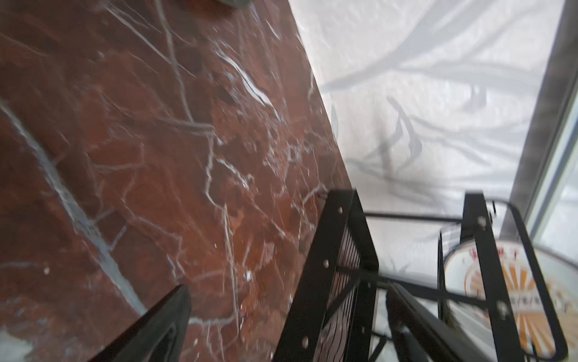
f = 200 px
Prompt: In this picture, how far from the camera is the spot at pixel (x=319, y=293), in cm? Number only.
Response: 27.5

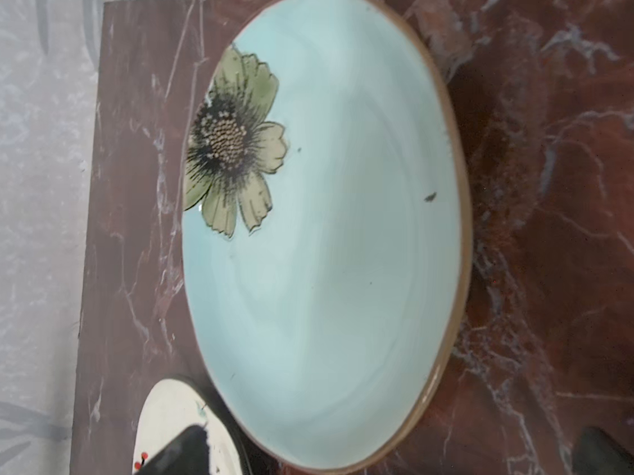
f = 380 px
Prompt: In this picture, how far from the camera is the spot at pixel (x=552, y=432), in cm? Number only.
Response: 10.8

